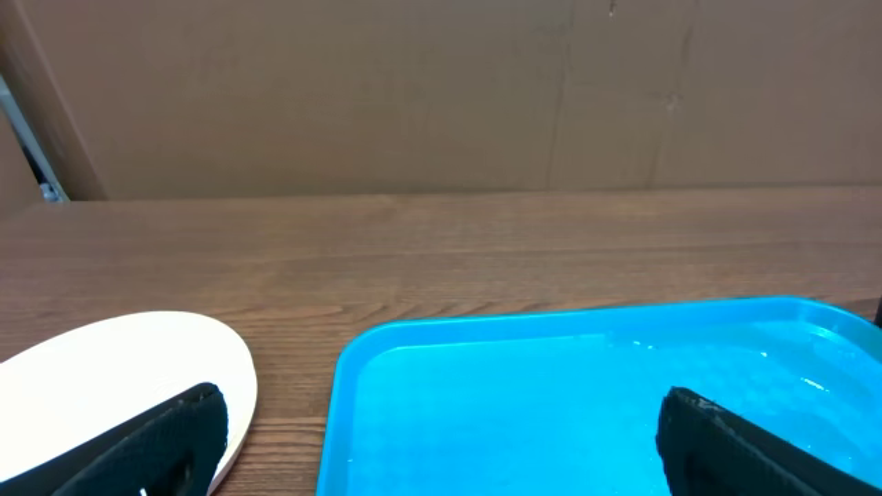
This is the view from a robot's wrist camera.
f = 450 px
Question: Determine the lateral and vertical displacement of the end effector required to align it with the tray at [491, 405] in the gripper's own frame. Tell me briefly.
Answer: The gripper should go 33 mm right and 152 mm down.

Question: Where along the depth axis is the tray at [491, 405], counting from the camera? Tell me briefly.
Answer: I'd estimate 297 mm.

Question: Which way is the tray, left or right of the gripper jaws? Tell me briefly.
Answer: It's right for the tray.

